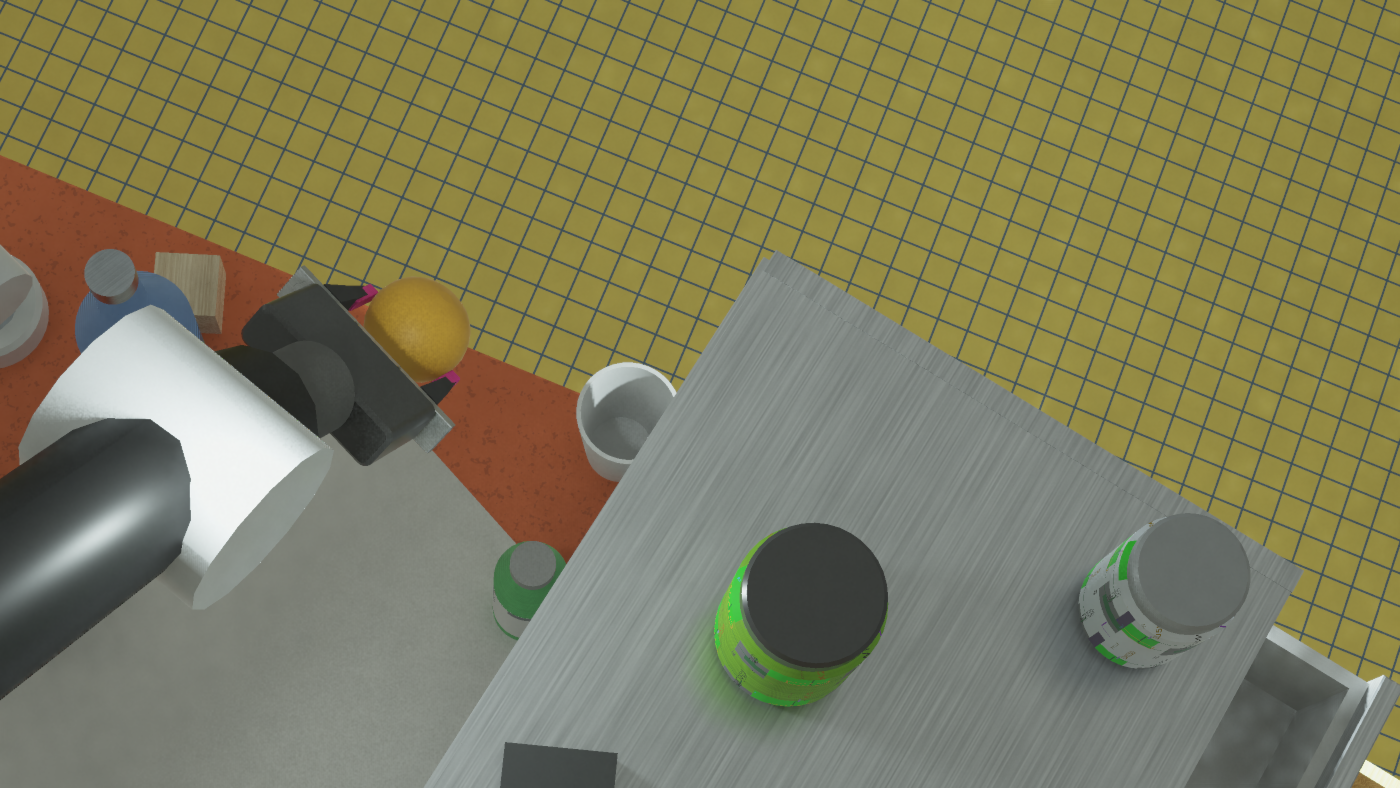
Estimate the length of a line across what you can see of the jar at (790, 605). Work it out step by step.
Actual span ~ 7.1 cm
Edge pixels: (743, 560), (855, 667)
Span in pixels = sqrt((855 - 743)**2 + (667 - 560)**2) = 155 px
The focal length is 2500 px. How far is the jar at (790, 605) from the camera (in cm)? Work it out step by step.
Depth = focal length * actual span / span in pixels = 2500 * 7.1 / 155 = 114.5 cm
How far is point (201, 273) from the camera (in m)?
1.775
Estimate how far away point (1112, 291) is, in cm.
283.2
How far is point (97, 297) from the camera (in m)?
1.512
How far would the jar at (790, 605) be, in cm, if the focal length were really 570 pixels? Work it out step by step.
Depth = focal length * actual span / span in pixels = 570 * 7.1 / 155 = 26.1 cm
